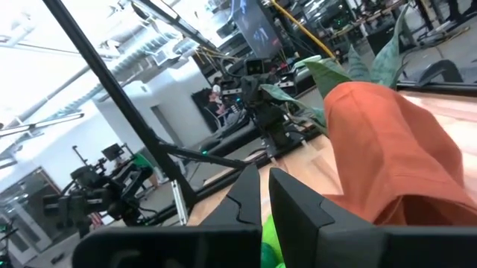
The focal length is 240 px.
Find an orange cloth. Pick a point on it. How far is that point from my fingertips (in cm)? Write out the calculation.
Where the fingertips would meet: at (262, 177), depth ≈ 10.9 cm
Orange cloth: at (398, 155), depth ≈ 16.3 cm
Forward = object depth - fingertip depth = 16.3 - 10.9 = 5.4 cm
Right of the fingertips ≈ 9.9 cm
Down from the fingertips ≈ -0.5 cm
Straight-line distance = sqrt(forward^2 + right^2 + down^2) = sqrt(5.4^2 + 9.9^2 + (-0.5)^2) = 11.3 cm
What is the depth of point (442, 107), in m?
0.495
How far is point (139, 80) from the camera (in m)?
4.788
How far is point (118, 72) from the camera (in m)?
4.722
